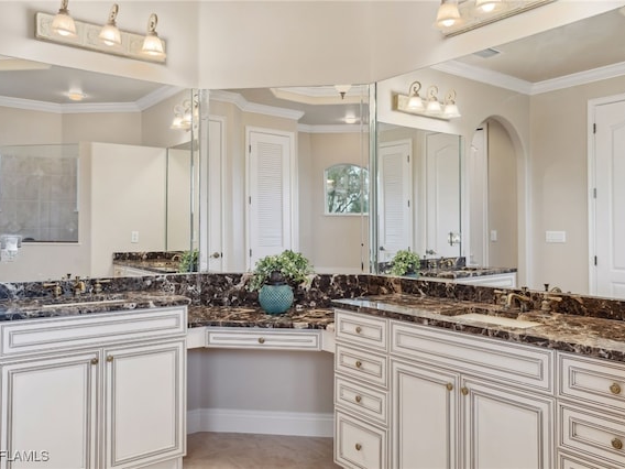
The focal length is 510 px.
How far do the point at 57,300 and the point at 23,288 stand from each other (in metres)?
0.22

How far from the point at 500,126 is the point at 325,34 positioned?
131 cm

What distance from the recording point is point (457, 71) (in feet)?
9.07

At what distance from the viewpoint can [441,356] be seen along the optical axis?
2103mm

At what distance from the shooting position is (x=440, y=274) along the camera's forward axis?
9.44ft

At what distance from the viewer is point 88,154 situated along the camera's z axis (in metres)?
2.98

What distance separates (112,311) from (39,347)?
338 mm

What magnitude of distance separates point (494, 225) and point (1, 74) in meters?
2.66

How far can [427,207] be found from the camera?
9.94ft

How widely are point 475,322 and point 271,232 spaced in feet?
5.39

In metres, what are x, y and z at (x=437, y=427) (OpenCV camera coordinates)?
(0.52, 0.81, 2.13)

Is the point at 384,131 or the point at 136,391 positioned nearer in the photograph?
the point at 136,391

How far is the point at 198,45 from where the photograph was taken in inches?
131

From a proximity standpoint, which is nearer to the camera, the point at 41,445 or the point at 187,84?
the point at 41,445

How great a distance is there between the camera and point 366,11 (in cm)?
322

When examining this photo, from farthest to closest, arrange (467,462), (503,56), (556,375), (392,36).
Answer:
(392,36) > (503,56) > (467,462) > (556,375)

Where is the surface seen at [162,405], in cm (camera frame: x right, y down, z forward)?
(-77, 88, 265)

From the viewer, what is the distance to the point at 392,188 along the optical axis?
3.20 m

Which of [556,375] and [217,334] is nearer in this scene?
[556,375]

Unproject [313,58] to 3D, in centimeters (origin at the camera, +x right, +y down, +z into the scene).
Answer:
(0, -112, 327)

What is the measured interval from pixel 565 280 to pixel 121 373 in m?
2.14

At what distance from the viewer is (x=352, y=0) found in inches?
127

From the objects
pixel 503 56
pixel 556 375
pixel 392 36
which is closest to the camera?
pixel 556 375
